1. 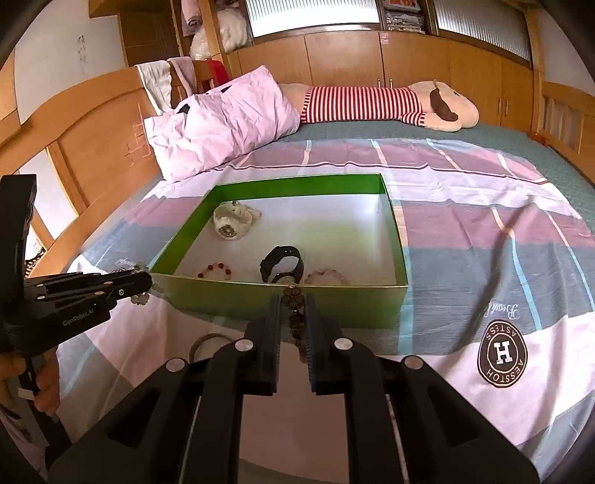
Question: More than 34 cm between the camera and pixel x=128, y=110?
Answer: yes

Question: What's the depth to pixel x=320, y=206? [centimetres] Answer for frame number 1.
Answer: Around 36.7 cm.

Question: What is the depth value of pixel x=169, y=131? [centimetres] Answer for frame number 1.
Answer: It's 62.4 cm away.

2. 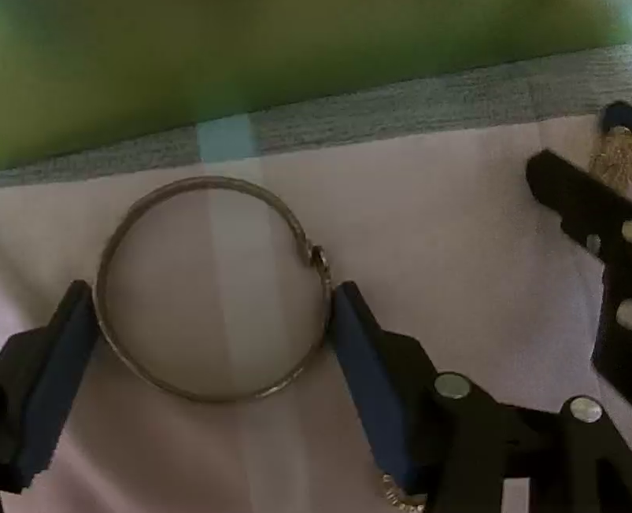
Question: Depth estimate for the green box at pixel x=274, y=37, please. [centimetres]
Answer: Depth: 9.8 cm.

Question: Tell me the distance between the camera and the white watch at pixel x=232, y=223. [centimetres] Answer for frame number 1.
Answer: I'd estimate 34.5 cm.

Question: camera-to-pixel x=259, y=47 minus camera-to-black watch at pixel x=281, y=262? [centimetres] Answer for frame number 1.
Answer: Just about 58.9 cm.

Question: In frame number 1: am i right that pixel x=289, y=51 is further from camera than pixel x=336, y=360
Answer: yes

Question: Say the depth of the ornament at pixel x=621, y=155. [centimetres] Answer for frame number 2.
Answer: It's 15.1 cm away.

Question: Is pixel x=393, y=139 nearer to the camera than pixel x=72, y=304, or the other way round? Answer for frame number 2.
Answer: Pixel x=72, y=304 is closer to the camera.

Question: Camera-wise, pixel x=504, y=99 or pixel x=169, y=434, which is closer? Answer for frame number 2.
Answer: Pixel x=169, y=434, it seems.

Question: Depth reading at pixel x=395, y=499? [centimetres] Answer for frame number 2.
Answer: Somewhere near 12.2 cm.

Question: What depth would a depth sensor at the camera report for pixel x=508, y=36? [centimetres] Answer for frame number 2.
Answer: Estimated at 13.3 cm.

